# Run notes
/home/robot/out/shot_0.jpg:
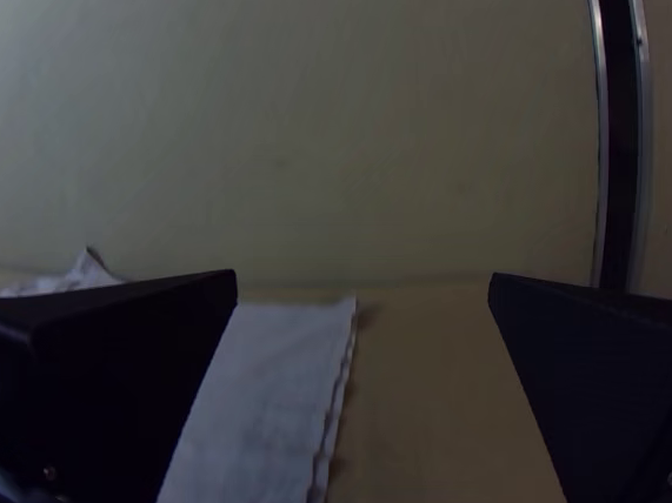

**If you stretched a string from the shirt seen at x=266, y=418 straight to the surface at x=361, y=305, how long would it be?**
238 mm

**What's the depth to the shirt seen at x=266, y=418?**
321 mm

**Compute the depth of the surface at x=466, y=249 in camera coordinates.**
575 mm

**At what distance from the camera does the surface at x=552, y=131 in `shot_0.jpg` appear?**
512 mm

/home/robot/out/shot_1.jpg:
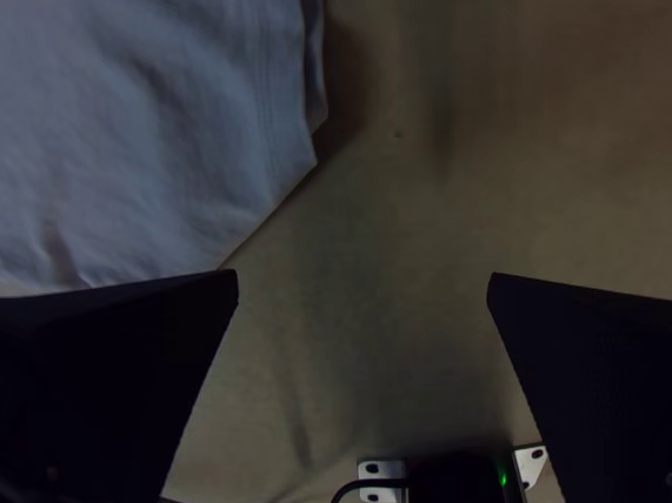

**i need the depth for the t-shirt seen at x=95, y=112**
144 mm

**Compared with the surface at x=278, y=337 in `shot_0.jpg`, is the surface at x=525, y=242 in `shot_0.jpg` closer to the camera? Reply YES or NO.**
NO

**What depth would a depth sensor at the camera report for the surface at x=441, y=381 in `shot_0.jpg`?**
358 mm

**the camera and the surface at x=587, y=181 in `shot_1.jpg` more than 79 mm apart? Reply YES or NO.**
YES

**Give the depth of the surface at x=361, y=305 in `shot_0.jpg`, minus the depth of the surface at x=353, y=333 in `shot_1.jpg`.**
352 mm

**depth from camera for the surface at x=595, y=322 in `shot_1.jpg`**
61 mm

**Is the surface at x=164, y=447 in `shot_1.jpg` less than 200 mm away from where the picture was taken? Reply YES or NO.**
YES

